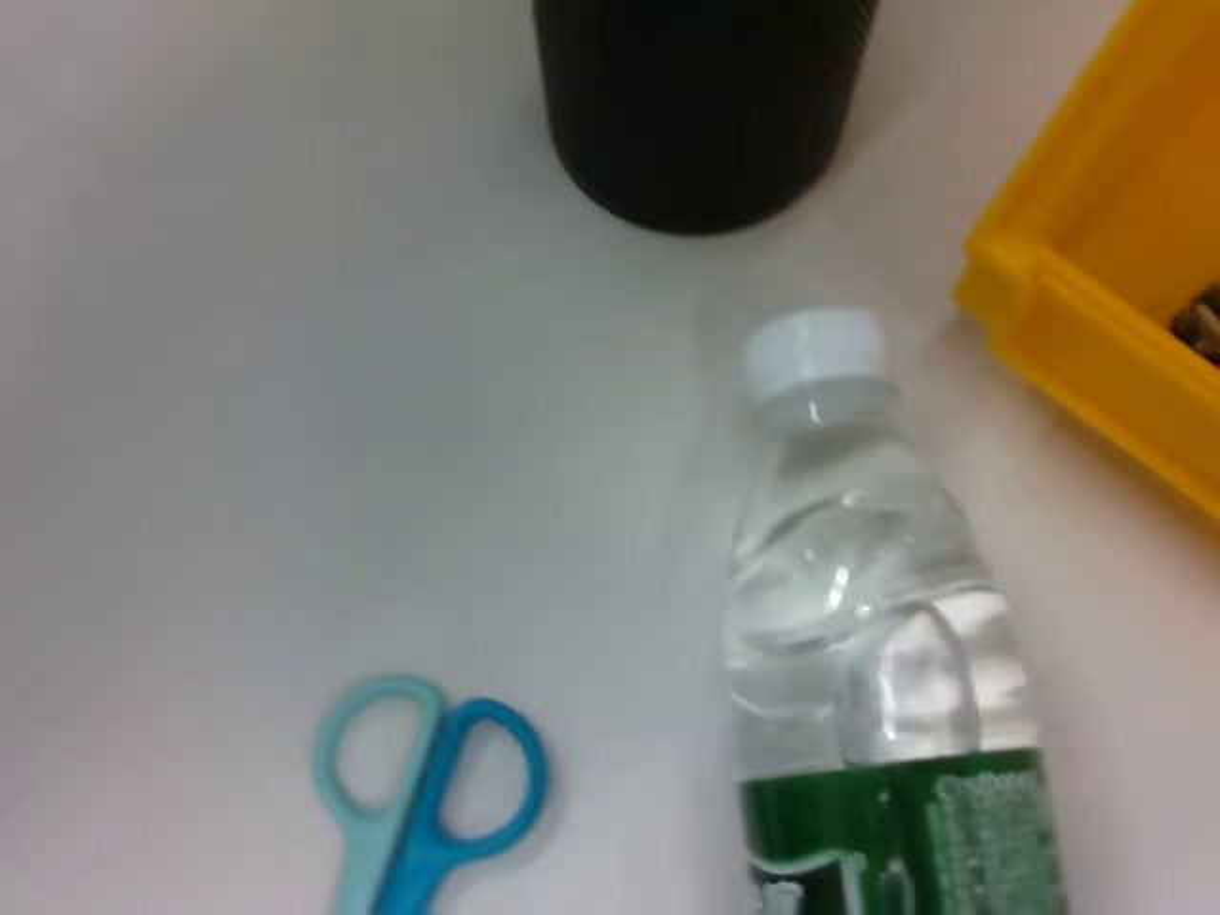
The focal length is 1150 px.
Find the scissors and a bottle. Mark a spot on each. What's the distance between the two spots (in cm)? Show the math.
Scissors: pixel (401, 856), depth ≈ 25.2 cm
Bottle: pixel (896, 790), depth ≈ 20.6 cm
Gap across the image ≈ 10.0 cm
Depth gap = 25.2 - 20.6 = 4.6 cm
Distance = √(gap across the image² + depth gap²) = √(10.0² + 4.6²) = 11.0 cm
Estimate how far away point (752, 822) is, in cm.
22.5
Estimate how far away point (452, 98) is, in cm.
31.4
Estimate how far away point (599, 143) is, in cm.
27.6
